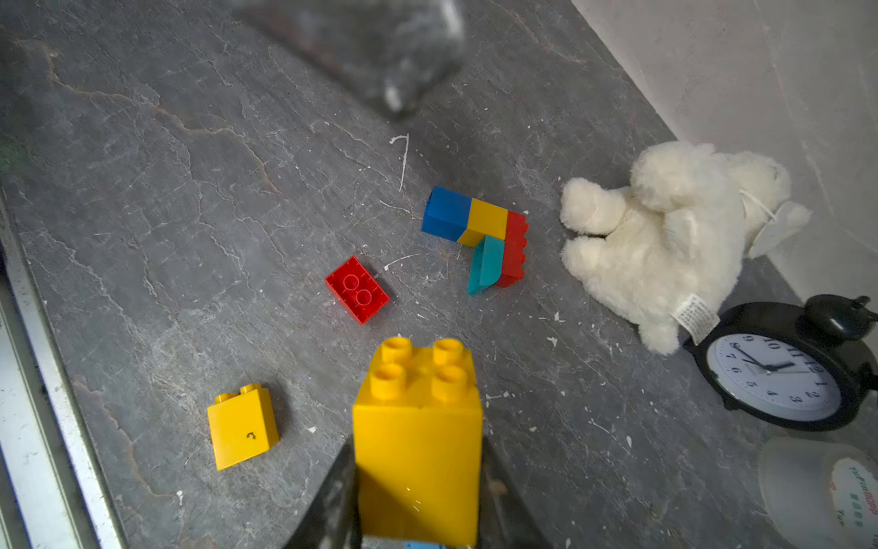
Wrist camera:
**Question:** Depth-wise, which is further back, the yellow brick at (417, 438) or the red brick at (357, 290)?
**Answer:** the red brick

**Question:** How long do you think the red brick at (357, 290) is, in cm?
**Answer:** 4.8 cm

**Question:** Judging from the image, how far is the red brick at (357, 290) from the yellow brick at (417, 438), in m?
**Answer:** 0.199 m

